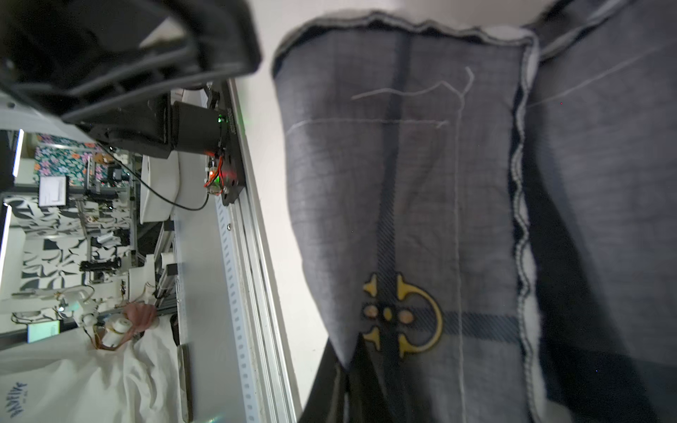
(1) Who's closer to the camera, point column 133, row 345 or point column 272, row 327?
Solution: Point column 272, row 327.
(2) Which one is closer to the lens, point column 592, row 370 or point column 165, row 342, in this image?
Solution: Point column 592, row 370.
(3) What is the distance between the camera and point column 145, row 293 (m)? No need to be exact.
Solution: Approx. 0.82 m.
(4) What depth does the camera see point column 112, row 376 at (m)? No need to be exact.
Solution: Approx. 0.70 m.
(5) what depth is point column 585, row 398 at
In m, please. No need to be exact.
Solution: Approx. 0.08 m.
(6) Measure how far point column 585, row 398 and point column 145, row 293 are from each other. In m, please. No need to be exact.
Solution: Approx. 1.08 m.
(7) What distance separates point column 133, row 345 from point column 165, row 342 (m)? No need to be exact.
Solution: Approx. 0.10 m.
